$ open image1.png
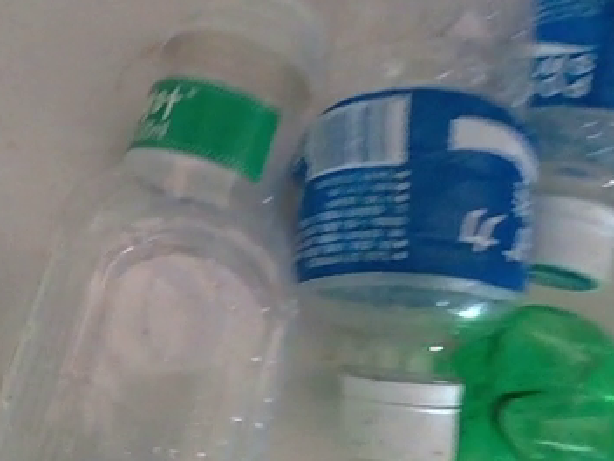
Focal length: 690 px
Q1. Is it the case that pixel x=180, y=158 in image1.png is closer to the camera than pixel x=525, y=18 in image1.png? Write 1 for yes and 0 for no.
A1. 1

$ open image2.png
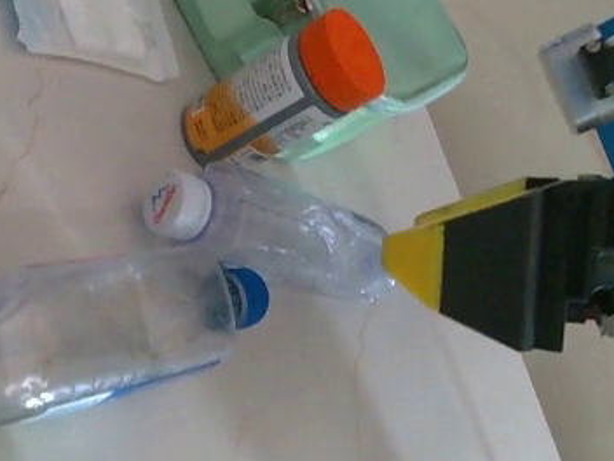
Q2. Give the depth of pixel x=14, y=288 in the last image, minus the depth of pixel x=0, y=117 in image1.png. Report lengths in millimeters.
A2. 40

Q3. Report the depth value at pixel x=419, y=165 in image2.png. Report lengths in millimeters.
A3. 656

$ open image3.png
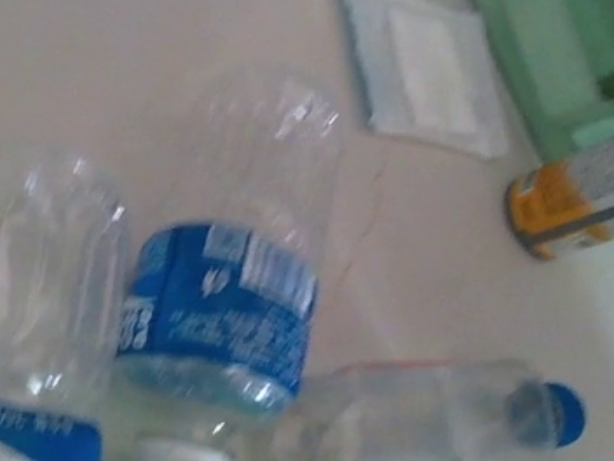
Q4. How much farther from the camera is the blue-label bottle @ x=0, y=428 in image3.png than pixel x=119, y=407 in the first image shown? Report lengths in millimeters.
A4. 20

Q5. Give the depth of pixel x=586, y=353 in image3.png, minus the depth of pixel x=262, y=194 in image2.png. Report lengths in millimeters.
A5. 64

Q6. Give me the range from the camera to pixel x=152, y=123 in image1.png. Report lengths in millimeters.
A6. 160

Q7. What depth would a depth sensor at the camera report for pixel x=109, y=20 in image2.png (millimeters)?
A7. 374

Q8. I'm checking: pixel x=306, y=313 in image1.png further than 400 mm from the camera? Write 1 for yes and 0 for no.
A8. 0

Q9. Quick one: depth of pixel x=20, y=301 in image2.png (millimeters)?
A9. 219

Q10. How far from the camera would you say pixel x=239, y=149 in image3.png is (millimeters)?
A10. 240

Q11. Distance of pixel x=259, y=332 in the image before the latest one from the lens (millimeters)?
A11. 387

